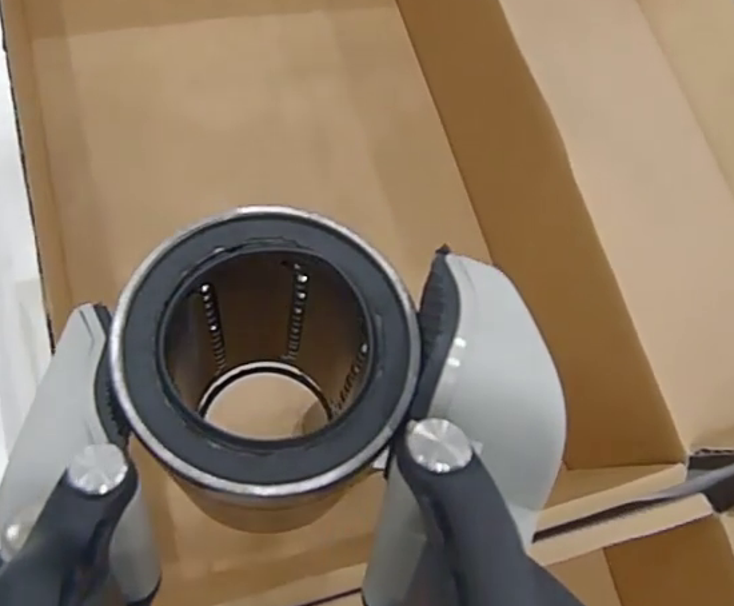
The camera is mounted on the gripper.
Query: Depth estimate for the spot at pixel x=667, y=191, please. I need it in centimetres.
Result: Its depth is about 33 cm.
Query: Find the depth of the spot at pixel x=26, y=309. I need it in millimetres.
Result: 255 mm from the camera.
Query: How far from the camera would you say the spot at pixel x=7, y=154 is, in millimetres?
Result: Approximately 277 mm.
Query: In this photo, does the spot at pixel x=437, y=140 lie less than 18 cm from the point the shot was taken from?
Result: no
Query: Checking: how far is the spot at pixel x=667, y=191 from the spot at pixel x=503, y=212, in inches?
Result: approx 3 in
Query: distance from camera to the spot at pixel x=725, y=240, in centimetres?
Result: It's 38 cm away.
